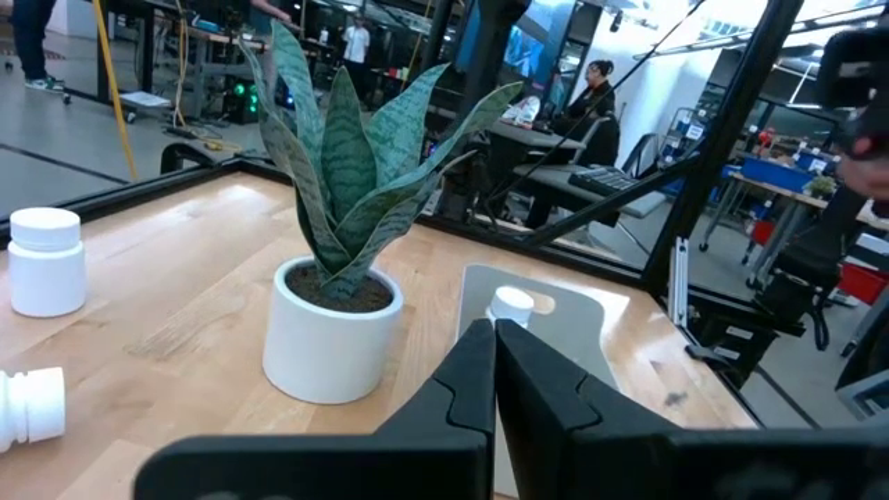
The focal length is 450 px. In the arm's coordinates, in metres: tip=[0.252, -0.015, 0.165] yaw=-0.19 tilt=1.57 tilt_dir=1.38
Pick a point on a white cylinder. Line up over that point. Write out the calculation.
White cylinder: at (325, 353)
Where the gripper would land: below the picture
Gap right in the picture ≈ -0.056 m
Gap up in the picture ≈ 0.166 m
Picture right, in the arm's axes = (cos(yaw), sin(yaw)) = (cos(-0.19), sin(-0.19)) = (0.982, -0.189)
Picture up, in the arm's axes = (-sin(yaw), cos(yaw)) = (0.189, 0.982)
Move = gap right × picture right + gap up × picture up = -0.056 × (0.982, -0.189) + 0.166 × (0.189, 0.982) = (-0.024, 0.174) m
Target = tip + move = (0.252, -0.015) + (-0.024, 0.174) = (0.228, 0.159) m
Length of the move = √((-0.024)² + 0.174²) = 0.176 m
Lined up to begin with (within 0.02 m)? 0.176 ≥ 0.02, so no
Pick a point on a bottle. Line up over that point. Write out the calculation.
Bottle: at (32, 390)
Where the gripper would land: below the picture
Gap right in the picture ≈ -0.186 m
Gap up in the picture ≈ 0.093 m
Picture right, in the arm's axes = (cos(yaw), sin(yaw)) = (cos(-0.19), sin(-0.19)) = (0.982, -0.189)
Picture up, in the arm's axes = (-sin(yaw), cos(yaw)) = (0.189, 0.982)
Move = gap right × picture right + gap up × picture up = -0.186 × (0.982, -0.189) + 0.093 × (0.189, 0.982) = (-0.165, 0.126) m
Target = tip + move = (0.252, -0.015) + (-0.165, 0.126) = (0.087, 0.111) m
Length of the move = √((-0.165)² + 0.126²) = 0.208 m
Lined up to begin with (within 0.02 m)? 0.208 ≥ 0.02, so no
